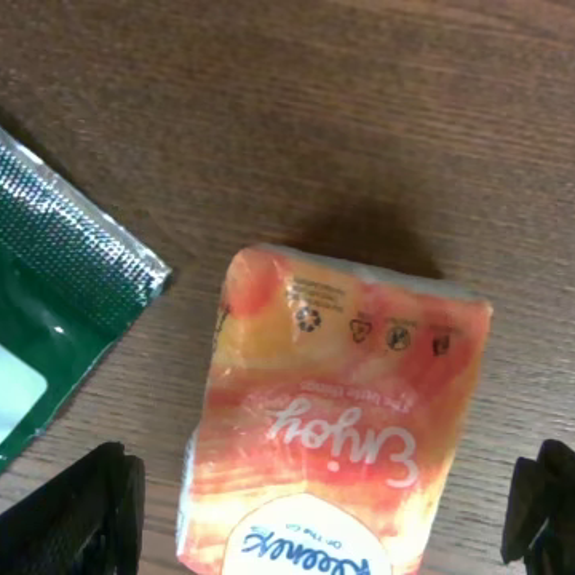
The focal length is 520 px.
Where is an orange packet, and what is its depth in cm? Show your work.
Pixel: (350, 341)
Opposite edges: (205, 402), (453, 456)
Span in the image = √((453 - 205)² + (456 - 402)²) = 254 px
True span ≈ 5.0 cm
Distance = focal length · true span / span in the image = 520 · 5.0 / 254 = 10.2 cm
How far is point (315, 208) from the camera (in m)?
0.124
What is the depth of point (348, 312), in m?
0.096
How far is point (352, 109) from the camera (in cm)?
11.9
